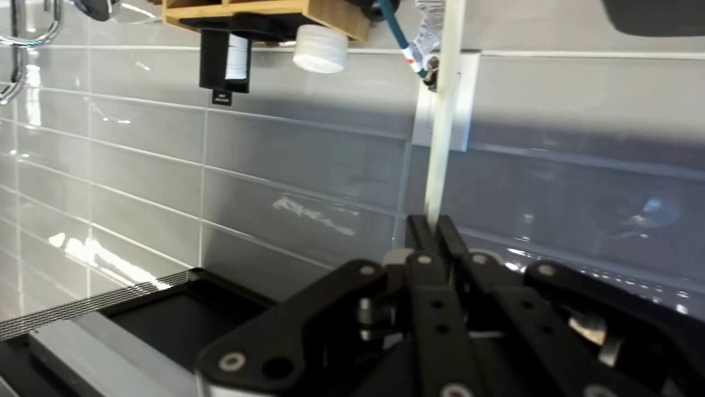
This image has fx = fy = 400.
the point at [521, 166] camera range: 17.6 inches
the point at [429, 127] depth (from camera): 19.4 inches
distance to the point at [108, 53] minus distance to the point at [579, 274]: 28.6 inches
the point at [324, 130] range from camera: 22.8 inches
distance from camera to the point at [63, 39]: 36.8 inches
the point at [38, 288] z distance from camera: 45.1 inches
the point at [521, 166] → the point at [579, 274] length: 13.9 inches
